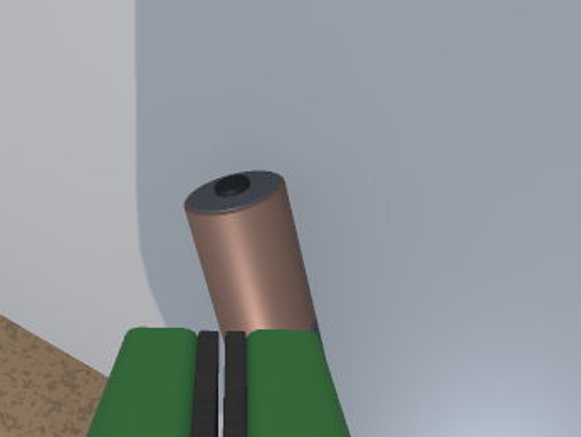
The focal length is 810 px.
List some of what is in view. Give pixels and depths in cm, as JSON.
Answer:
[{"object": "battery", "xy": [251, 254], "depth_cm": 10.7}]

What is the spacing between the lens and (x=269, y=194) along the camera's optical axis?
0.11 m

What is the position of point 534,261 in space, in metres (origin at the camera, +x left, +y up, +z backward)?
(-0.033, -0.006, -0.113)

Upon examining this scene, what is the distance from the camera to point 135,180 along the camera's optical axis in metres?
0.12

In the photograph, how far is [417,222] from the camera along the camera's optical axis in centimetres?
11.4

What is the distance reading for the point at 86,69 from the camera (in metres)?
0.12

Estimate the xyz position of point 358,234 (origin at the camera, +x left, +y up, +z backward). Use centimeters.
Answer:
(-1.0, -0.2, -11.7)

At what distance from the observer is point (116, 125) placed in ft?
0.39

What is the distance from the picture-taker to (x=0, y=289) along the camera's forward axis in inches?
5.47

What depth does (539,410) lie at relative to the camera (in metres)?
0.12

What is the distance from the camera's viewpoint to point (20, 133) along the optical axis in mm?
123
